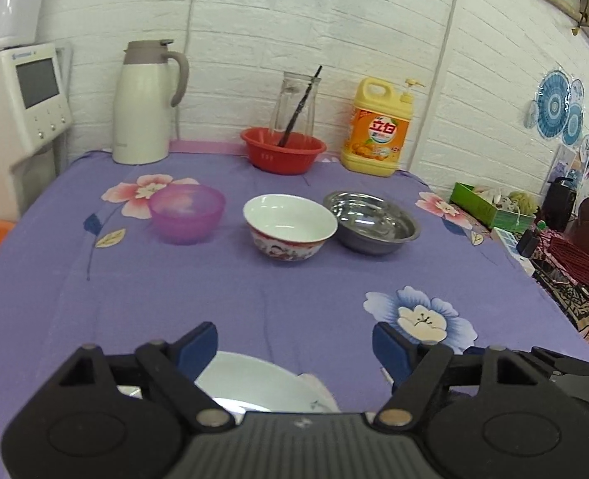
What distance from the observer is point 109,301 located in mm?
264

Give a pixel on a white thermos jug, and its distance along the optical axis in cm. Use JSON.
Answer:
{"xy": [146, 104], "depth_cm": 51.2}

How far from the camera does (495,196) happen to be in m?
0.88

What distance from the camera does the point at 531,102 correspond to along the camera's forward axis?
0.84 meters

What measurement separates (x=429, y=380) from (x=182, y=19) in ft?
2.50

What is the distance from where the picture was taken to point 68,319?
0.23m

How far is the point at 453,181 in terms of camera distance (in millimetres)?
961

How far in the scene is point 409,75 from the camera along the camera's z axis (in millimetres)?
725

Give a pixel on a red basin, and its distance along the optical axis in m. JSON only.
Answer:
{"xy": [283, 150], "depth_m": 0.569}

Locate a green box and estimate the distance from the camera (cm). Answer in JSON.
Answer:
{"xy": [488, 208], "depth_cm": 83.3}

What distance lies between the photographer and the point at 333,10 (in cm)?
59.6

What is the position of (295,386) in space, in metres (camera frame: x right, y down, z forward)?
(0.000, 0.098, 0.191)

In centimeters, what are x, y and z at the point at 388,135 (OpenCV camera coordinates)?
(22.1, -25.0, 69.0)

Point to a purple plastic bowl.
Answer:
(187, 212)

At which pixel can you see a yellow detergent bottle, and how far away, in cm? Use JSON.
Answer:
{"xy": [380, 129], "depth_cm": 68.0}

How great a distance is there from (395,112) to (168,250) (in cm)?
58.6

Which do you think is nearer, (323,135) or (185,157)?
(185,157)

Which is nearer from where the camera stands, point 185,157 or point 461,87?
point 185,157

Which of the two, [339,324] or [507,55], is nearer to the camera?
[339,324]

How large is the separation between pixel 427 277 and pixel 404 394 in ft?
1.22

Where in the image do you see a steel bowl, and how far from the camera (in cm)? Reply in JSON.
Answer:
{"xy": [371, 223], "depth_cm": 46.6}

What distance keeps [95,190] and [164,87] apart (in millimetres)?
243

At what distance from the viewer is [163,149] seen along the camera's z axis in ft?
1.96
